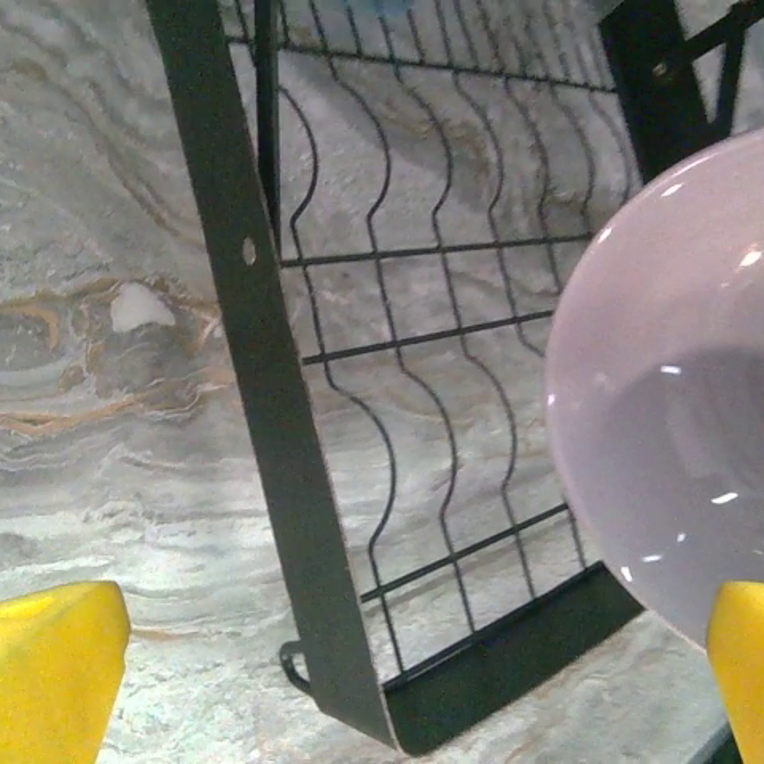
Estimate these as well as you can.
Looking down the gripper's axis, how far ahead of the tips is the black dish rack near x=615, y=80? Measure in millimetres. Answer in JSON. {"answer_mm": 363}
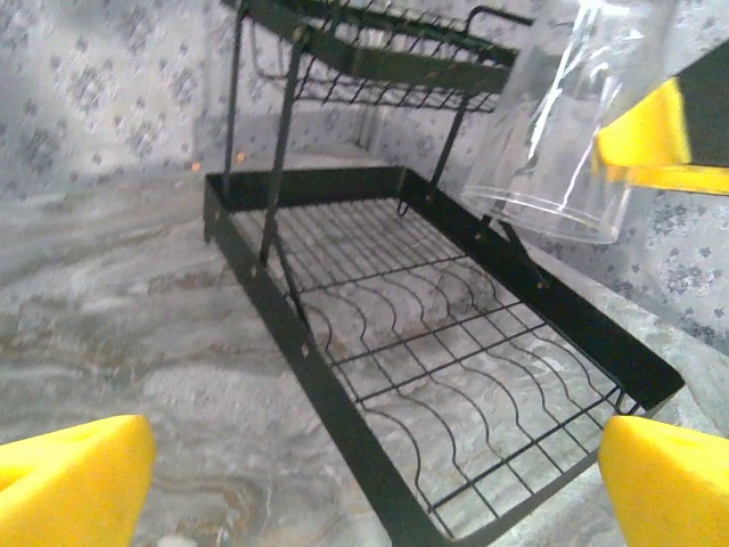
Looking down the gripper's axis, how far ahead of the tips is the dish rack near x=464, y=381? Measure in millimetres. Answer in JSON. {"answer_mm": 258}
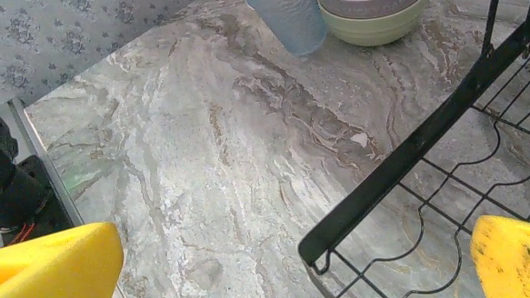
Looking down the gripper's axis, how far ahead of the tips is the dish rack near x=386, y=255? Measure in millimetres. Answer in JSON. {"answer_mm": 163}
